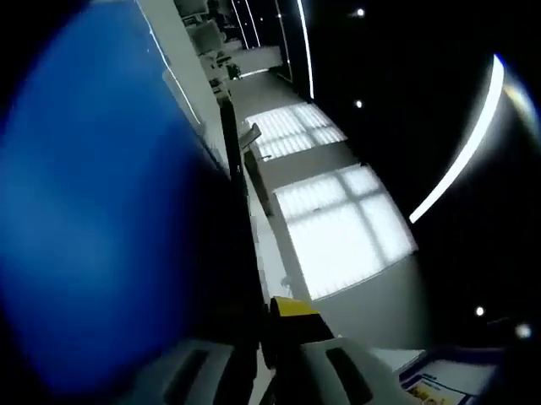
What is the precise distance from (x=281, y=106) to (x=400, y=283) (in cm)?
454.0

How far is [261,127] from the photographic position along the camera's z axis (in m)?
3.650

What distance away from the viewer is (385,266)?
197.2cm

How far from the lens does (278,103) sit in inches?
160.84

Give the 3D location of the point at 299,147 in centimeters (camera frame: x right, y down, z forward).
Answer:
(59.4, -127.5, 317.9)

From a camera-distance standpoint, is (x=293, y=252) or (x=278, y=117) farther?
(x=278, y=117)

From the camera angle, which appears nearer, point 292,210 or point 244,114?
point 292,210

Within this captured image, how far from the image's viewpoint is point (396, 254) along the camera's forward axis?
2.001m

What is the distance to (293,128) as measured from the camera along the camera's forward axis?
3.472 m

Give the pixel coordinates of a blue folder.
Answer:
(93, 219)

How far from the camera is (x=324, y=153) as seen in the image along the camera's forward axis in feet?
9.783

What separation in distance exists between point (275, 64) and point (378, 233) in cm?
550.1

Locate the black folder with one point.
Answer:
(241, 228)

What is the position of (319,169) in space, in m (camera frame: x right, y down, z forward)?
(0.864, -0.760, 2.836)

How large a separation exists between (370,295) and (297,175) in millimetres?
2145

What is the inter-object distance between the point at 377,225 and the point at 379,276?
0.736 metres

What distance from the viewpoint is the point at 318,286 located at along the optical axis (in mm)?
2069

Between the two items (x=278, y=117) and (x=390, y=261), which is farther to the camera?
(x=278, y=117)

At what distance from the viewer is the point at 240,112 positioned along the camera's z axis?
4.138 metres
